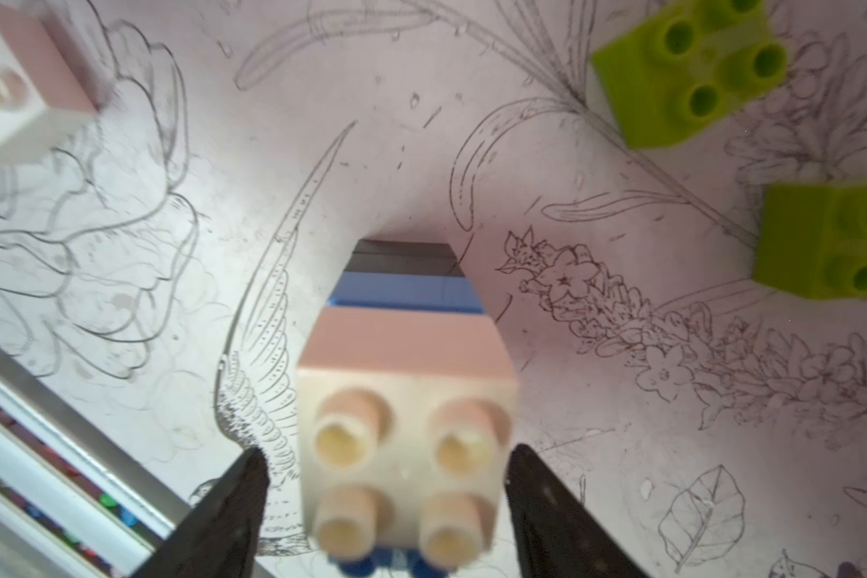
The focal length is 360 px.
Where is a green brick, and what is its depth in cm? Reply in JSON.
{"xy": [700, 59], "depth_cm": 9.2}
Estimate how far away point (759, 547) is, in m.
0.148
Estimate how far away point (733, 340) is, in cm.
12.9
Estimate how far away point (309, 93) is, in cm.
11.7
